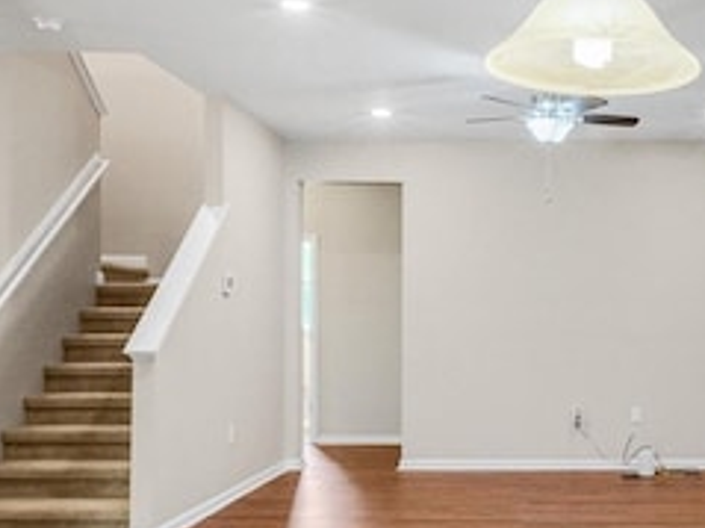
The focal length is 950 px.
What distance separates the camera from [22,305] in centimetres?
600

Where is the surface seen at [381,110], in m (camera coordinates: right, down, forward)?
(0.21, -1.04, 6.69)

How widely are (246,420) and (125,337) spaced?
104cm

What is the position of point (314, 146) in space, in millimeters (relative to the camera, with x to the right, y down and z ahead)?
(-305, -934, 7833)

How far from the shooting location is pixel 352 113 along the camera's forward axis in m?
6.81

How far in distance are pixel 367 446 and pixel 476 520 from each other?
12.3 feet

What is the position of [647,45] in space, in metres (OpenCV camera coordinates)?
(0.59, -0.43, 1.94)

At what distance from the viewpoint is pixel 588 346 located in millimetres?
7678

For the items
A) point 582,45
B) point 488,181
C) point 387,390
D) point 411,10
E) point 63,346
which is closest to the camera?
point 582,45

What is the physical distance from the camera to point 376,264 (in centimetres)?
987

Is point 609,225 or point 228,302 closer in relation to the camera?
point 228,302

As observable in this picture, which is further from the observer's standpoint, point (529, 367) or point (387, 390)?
point (387, 390)

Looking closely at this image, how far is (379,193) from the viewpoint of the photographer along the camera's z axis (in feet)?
32.4

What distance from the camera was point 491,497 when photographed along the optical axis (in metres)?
6.44

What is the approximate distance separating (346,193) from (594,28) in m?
8.03

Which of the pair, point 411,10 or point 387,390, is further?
point 387,390

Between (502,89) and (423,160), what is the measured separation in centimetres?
167

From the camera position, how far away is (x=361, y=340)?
973 centimetres

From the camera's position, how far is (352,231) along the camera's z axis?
32.5 ft

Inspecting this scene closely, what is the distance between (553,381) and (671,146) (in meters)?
2.14

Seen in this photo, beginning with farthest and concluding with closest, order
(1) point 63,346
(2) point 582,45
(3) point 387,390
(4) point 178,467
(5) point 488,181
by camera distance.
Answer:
(3) point 387,390
(5) point 488,181
(1) point 63,346
(4) point 178,467
(2) point 582,45

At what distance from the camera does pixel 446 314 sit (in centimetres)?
773

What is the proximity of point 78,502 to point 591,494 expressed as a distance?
137 inches
